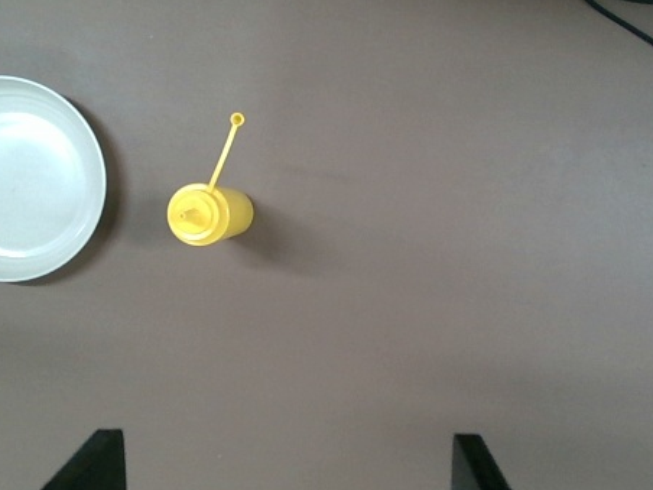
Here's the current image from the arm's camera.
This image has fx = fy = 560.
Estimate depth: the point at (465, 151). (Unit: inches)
It's roughly 22.0 in from the lens.

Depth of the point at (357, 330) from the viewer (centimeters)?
Somewhere near 57.0 cm.

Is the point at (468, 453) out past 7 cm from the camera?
yep

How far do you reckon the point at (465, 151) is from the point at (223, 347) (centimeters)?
I get 31.6 cm.

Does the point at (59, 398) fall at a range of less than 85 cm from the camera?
yep

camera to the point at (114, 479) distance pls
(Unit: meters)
Looks like 0.144 m.

